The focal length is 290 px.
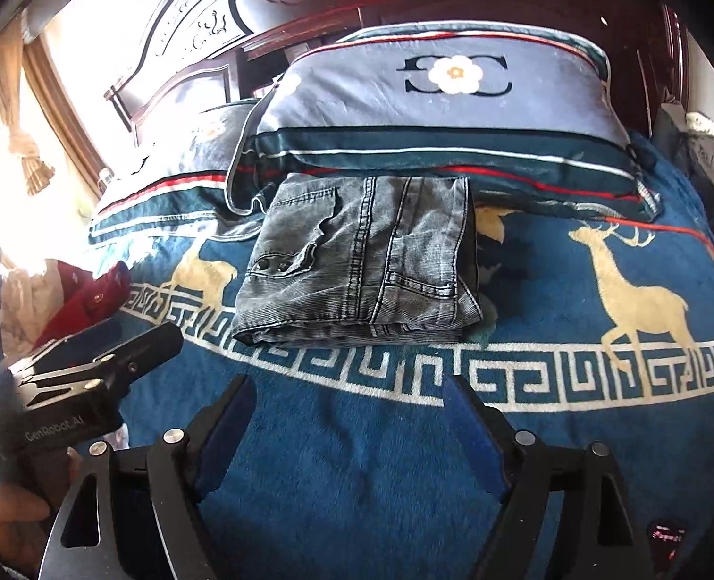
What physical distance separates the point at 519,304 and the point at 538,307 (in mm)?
20

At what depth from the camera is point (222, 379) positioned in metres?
0.26

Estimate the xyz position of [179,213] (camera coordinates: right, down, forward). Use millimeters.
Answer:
(-335, -149, 464)

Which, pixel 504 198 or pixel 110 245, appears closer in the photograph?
pixel 504 198

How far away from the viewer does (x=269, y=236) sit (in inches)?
11.78

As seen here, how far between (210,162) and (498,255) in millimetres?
466

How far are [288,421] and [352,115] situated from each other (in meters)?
0.43

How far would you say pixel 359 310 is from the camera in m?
0.23

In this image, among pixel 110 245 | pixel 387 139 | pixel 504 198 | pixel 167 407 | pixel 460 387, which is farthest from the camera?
pixel 110 245

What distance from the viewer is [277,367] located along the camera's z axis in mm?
261

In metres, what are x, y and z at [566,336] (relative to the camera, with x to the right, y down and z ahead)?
(0.193, 0.041, 0.214)

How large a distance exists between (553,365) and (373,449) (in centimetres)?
17.0

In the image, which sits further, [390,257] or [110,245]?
[110,245]

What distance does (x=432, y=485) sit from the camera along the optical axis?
170mm

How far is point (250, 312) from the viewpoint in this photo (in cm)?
24.1

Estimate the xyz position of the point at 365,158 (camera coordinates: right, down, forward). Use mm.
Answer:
(15, -196, 401)

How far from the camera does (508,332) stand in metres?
0.24

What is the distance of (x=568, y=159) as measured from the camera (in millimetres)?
278

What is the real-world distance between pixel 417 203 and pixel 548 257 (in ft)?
0.51

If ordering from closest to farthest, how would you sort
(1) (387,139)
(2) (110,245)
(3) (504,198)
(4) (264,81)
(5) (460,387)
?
(5) (460,387) < (3) (504,198) < (1) (387,139) < (2) (110,245) < (4) (264,81)

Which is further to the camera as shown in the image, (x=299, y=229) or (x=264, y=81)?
(x=264, y=81)

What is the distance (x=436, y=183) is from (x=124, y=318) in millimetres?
502

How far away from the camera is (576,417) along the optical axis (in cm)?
16.8
